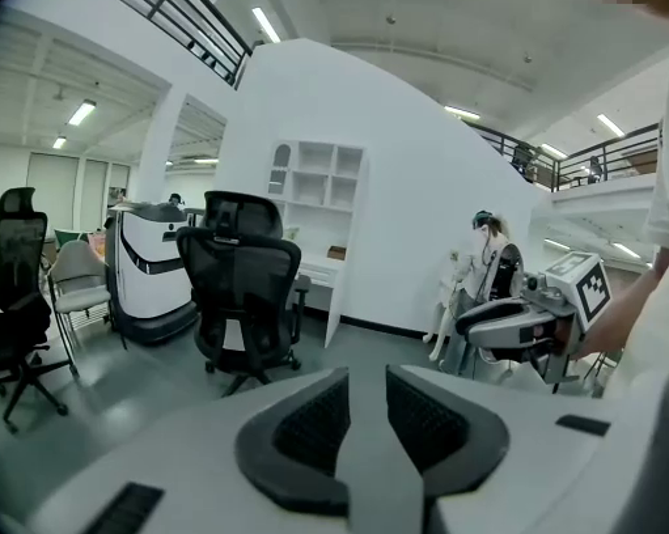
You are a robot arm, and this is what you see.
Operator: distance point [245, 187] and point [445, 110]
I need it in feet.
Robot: approximately 8.3ft
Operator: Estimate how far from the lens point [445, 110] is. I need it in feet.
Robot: approximately 5.4ft
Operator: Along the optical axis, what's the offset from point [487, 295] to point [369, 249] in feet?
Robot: approximately 3.1ft
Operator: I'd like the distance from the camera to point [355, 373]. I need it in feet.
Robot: approximately 4.9ft
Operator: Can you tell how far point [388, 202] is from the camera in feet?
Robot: approximately 6.3ft
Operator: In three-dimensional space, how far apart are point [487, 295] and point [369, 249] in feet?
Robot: approximately 4.0ft
